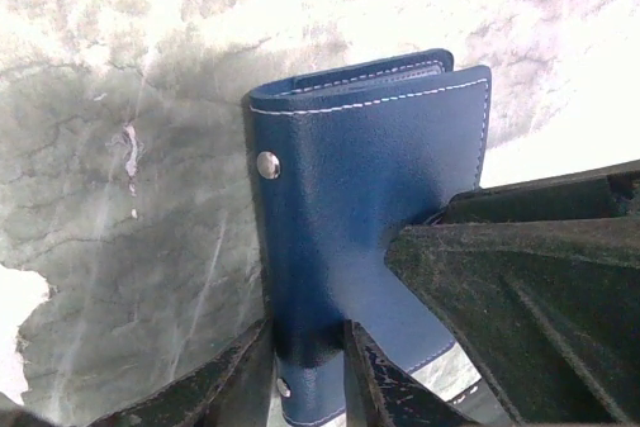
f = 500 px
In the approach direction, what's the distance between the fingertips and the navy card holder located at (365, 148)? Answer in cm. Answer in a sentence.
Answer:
Along where the gripper points, the separation between its tips and the navy card holder located at (365, 148) is 2.1 cm.
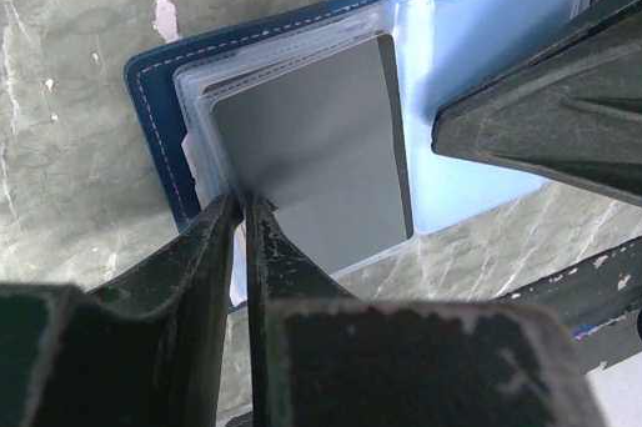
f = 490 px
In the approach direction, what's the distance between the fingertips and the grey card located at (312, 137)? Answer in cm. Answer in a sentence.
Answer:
Along where the gripper points, the separation between its tips and the grey card located at (312, 137) is 1.4 cm.
